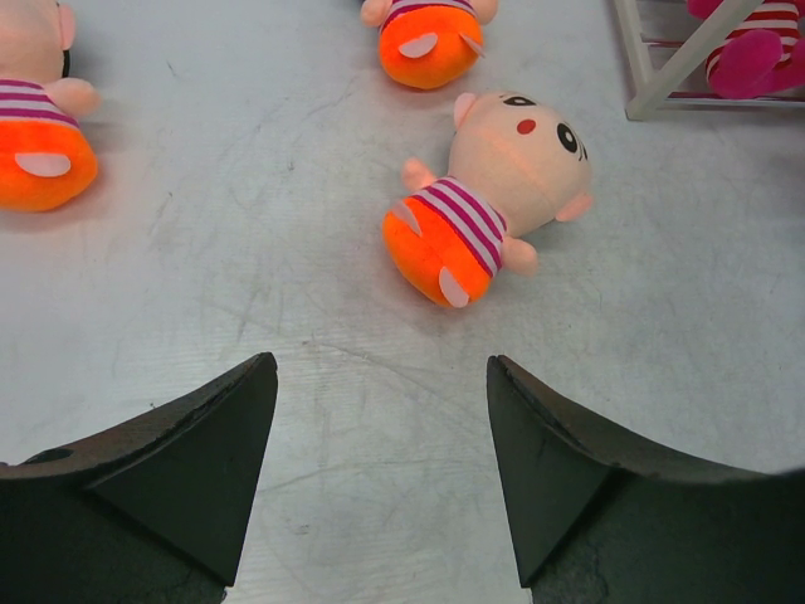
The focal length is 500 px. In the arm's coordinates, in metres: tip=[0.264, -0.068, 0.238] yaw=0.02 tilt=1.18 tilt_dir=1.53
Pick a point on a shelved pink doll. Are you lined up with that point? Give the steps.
Shelved pink doll: at (759, 62)
Going straight down, the gripper lands at: (348, 416)
Offset right in the picture ≈ 0.311 m
Offset up in the picture ≈ 0.280 m
Picture right, in the arm's axes = (cos(yaw), sin(yaw)) = (cos(0.02), sin(0.02)) = (1.000, 0.020)
Picture up, in the arm's axes = (-sin(yaw), cos(yaw)) = (-0.020, 1.000)
Move = offset right · picture right + offset up · picture up = 0.311 · (1.000, 0.020) + 0.280 · (-0.020, 1.000) = (0.305, 0.286) m
Goal = tip + move = (0.264, -0.068) + (0.305, 0.286) = (0.569, 0.218) m
Distance to move = √(0.305² + 0.286²) = 0.418 m
Lined up (within 0.02 m)? 0.418 ≥ 0.02, so no
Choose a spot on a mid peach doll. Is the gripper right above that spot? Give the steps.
Mid peach doll: at (518, 176)
Going straight down, the gripper lands at: (348, 416)
Offset right in the picture ≈ 0.102 m
Offset up in the picture ≈ 0.154 m
Picture right, in the arm's axes = (cos(yaw), sin(yaw)) = (cos(0.02), sin(0.02)) = (1.000, 0.020)
Picture up, in the arm's axes = (-sin(yaw), cos(yaw)) = (-0.020, 1.000)
Move = offset right · picture right + offset up · picture up = 0.102 · (1.000, 0.020) + 0.154 · (-0.020, 1.000) = (0.099, 0.156) m
Goal = tip + move = (0.264, -0.068) + (0.099, 0.156) = (0.363, 0.088) m
Distance to move = √(0.099² + 0.156²) = 0.185 m
Lined up (within 0.02 m)? 0.185 ≥ 0.02, so no
